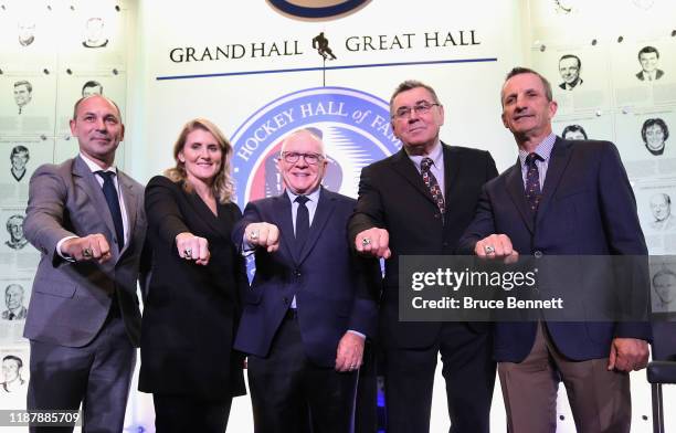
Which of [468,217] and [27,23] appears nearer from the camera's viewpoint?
[468,217]

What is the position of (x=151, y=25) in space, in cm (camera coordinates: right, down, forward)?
(-140, -143, 471)

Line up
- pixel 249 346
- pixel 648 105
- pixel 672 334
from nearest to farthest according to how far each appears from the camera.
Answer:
pixel 249 346 < pixel 672 334 < pixel 648 105

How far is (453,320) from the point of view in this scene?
2375mm

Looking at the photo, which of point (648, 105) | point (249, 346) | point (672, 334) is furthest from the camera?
point (648, 105)

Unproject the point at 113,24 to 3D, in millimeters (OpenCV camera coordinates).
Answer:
(-1699, -1448, 4727)

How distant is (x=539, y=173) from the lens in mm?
2355

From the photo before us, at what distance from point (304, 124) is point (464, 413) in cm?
257

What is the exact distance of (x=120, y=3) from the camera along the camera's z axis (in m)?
4.75

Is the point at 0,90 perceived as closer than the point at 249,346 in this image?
No

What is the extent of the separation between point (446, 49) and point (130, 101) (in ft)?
7.68

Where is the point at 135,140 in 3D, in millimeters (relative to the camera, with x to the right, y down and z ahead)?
(-1482, -553, 4574)

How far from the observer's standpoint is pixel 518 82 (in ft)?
8.17

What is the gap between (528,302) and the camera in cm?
220

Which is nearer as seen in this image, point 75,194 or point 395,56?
point 75,194

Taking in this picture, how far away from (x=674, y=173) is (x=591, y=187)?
7.11ft

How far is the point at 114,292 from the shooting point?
9.05ft

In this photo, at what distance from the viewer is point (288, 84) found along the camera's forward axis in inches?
175

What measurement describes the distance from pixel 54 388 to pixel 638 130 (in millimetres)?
3671

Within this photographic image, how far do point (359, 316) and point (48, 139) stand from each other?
3248 millimetres

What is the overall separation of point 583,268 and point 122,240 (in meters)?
1.97

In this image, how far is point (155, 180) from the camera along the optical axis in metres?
2.63

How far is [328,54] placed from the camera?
4.45 metres
